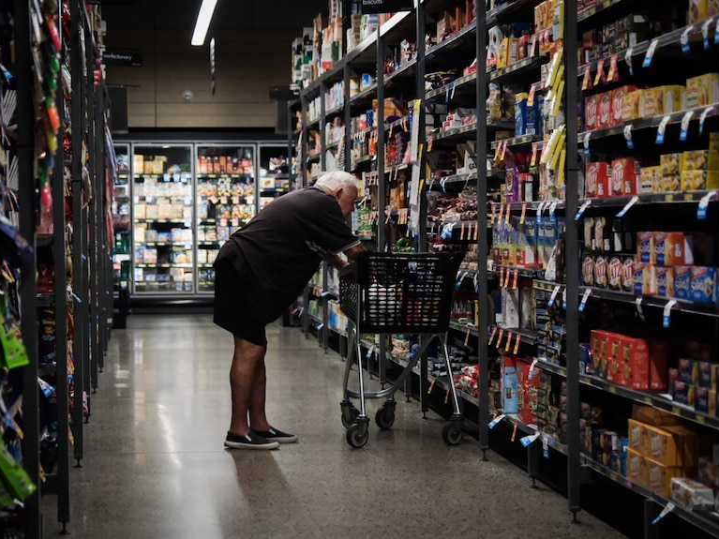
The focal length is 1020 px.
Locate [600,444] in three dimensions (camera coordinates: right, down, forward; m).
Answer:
(1.07, 0.78, 4.52)

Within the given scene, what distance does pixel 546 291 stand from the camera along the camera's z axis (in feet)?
16.4

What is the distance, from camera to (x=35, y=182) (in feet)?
10.4

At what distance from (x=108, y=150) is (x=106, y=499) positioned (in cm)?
507

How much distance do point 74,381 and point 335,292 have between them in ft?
18.6

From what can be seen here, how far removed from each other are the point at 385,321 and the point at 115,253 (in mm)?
10106

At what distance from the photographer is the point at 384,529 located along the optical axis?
170 inches

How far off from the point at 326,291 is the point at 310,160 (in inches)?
77.3

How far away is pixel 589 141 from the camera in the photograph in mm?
4525

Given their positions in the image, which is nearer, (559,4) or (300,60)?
(559,4)

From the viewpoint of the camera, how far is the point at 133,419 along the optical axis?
22.8 feet

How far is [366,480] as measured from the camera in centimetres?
519

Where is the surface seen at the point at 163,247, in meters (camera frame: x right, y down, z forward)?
(-3.22, -0.37, 16.72)

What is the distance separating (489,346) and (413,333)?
0.74m

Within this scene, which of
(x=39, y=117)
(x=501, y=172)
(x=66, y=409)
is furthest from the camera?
(x=501, y=172)

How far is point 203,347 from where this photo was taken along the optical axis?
11128mm

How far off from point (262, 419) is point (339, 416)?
99cm

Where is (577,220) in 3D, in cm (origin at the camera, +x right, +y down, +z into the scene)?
(100, -22, 462)

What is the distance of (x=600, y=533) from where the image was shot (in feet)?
13.9

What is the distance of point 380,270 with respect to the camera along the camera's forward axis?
19.3 ft

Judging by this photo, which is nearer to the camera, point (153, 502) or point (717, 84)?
point (717, 84)

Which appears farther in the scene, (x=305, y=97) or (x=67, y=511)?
(x=305, y=97)

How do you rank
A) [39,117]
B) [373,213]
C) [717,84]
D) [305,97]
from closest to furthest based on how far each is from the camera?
[39,117] < [717,84] < [373,213] < [305,97]
